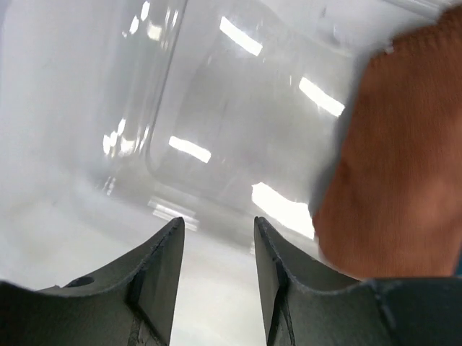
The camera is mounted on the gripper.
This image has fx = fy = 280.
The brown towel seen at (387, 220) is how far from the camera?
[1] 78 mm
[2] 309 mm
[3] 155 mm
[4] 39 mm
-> 3
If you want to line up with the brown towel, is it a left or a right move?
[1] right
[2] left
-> 1
